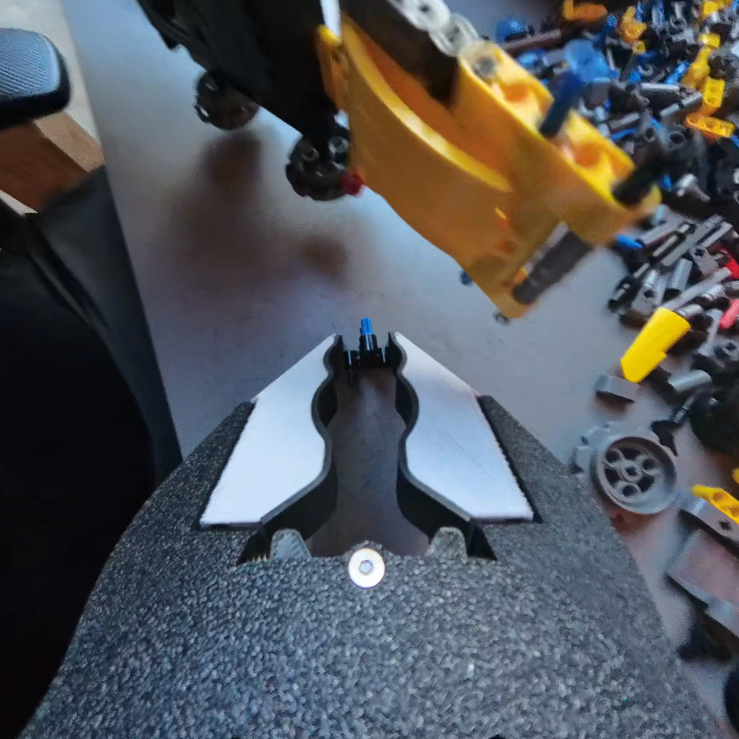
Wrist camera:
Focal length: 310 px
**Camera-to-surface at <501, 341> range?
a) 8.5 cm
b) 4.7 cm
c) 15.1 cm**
c

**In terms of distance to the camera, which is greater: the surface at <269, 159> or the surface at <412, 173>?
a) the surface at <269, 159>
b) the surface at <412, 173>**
a

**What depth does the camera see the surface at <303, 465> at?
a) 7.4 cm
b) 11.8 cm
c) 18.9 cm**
a

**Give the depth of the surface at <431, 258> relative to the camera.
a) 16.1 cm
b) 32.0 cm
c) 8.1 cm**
a

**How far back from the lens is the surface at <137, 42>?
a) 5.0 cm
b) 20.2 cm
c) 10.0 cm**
b

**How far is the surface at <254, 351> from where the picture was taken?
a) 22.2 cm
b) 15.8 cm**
b

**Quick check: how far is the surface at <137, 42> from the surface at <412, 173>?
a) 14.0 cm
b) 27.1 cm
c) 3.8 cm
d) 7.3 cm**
b

